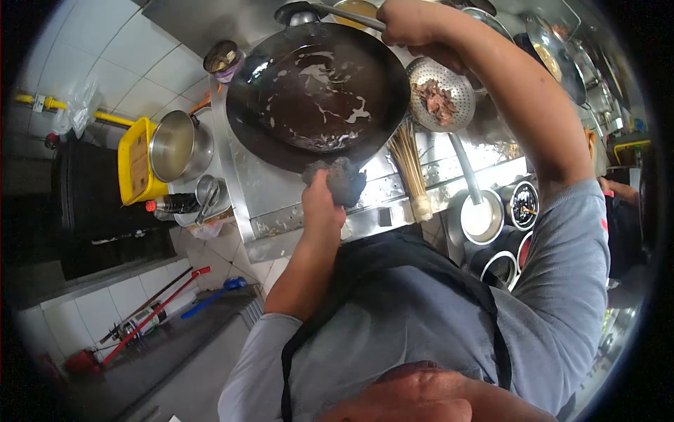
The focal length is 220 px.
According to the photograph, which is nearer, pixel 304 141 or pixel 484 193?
pixel 304 141

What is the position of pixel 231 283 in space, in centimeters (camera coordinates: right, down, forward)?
(-69.1, 59.4, 135.3)

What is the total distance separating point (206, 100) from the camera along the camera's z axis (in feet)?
3.284

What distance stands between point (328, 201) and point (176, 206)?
0.600 metres

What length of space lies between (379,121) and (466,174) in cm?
28.5

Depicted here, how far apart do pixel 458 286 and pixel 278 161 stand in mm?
396

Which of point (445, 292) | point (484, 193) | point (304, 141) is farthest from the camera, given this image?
point (484, 193)

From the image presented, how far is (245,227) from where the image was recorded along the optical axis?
71.3 cm

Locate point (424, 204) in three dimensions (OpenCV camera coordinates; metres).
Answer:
(0.271, 0.010, 0.562)

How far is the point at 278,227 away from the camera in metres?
0.713

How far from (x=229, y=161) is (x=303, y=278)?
54.2 centimetres

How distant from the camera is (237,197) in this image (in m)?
0.709

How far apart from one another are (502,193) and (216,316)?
5.323 feet

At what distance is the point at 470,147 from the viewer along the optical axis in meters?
0.616

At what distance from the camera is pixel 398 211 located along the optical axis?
0.616 meters

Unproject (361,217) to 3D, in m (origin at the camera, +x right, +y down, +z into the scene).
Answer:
(0.099, 0.049, 0.636)

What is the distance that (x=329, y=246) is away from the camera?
1.177ft

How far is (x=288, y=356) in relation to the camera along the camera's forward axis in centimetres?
19.3

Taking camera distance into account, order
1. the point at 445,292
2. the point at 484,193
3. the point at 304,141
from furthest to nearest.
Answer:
1. the point at 484,193
2. the point at 304,141
3. the point at 445,292

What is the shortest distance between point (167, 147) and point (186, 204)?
29.2 cm

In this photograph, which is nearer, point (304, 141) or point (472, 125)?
point (304, 141)

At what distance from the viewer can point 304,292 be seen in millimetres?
332
